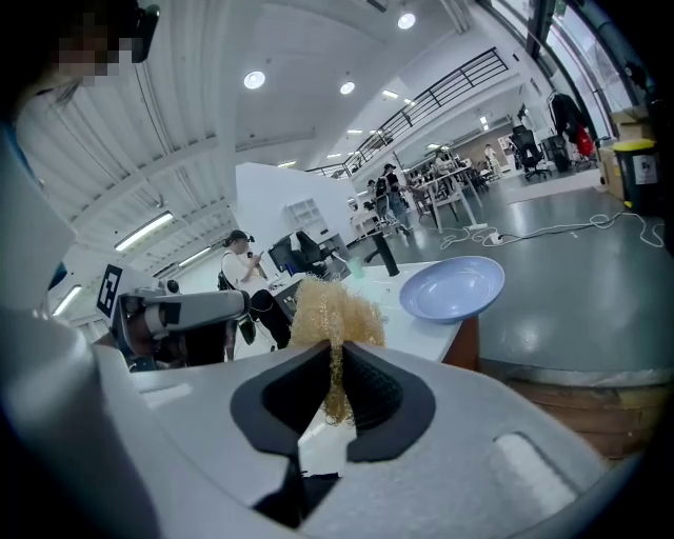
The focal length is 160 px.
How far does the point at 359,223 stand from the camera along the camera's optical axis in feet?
16.794

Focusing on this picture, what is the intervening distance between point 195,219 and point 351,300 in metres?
4.160

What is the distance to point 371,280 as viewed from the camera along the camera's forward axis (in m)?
0.660

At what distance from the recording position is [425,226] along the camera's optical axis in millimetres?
2661

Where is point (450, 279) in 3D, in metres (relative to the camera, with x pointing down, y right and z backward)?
(0.039, 0.300, -0.370)

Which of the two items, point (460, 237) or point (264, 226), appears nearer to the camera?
point (460, 237)

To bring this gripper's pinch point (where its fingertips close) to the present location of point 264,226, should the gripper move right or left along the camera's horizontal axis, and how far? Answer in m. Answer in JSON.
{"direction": "left", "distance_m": 1.660}

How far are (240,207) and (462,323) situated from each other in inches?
155.37

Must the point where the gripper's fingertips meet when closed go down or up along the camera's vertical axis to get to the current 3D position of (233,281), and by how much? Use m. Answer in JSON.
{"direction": "down", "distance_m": 0.109}

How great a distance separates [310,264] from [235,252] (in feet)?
4.796

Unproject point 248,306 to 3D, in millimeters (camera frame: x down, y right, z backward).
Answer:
(39, -83, -135)

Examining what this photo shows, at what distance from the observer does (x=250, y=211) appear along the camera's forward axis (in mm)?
3245

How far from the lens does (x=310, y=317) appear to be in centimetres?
11.6

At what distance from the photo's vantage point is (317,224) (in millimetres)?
4402

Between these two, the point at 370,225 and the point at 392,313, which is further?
the point at 370,225

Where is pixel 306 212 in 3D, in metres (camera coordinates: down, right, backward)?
(-1.464, -0.827, -4.248)

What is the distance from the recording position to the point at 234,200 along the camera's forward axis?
2.881 m

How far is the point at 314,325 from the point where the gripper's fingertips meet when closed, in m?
0.014

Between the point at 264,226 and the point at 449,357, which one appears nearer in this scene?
the point at 449,357

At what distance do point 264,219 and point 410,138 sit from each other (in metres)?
5.248

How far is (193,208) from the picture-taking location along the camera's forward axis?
252.6 cm

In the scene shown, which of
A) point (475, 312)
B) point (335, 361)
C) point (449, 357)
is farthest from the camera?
point (449, 357)

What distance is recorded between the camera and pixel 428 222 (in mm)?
2826

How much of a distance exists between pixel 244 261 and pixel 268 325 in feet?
2.295

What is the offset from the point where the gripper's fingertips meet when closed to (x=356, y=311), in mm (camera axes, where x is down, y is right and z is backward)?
(-19, 21, -8)

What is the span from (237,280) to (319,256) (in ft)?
4.443

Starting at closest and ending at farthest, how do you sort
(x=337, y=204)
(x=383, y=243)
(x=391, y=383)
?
(x=391, y=383) < (x=383, y=243) < (x=337, y=204)
